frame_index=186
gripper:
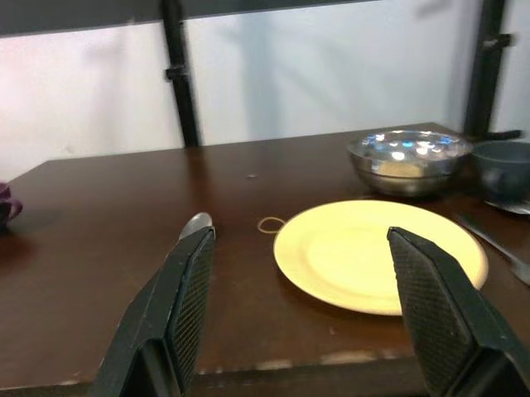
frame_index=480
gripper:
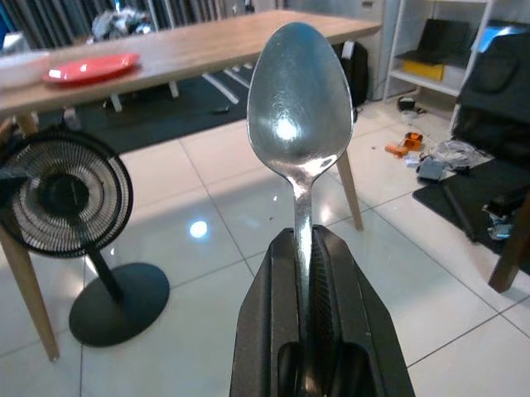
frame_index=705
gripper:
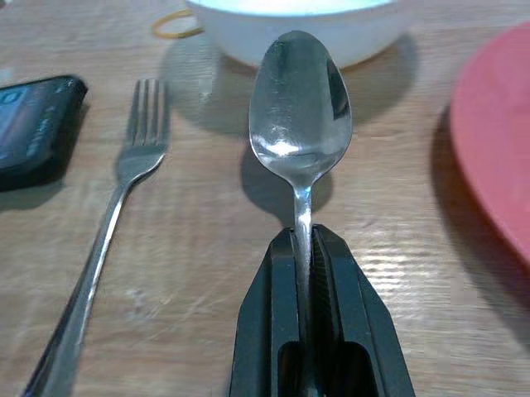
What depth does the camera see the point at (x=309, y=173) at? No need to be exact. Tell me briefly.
Depth: 12cm.
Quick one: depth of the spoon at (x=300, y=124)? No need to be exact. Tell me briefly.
Around 12cm.
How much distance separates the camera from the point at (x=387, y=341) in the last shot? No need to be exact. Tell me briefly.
6cm from the camera.
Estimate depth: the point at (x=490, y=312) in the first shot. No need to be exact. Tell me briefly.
7cm from the camera.
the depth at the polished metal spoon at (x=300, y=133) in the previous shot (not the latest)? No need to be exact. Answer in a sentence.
Its depth is about 12cm.
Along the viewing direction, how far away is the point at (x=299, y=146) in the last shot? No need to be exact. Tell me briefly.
About 12cm.
